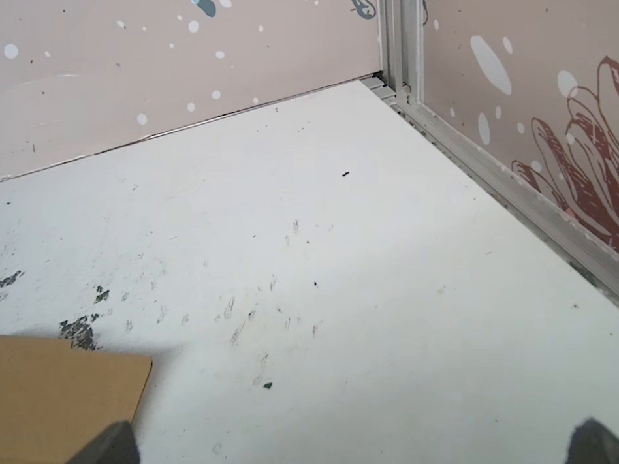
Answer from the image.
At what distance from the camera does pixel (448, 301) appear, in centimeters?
About 25.1cm.

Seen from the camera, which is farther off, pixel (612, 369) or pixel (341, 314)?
Pixel (341, 314).

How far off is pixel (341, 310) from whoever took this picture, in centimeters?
About 26.0cm.

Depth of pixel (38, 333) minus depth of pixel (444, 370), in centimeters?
About 6.6cm.

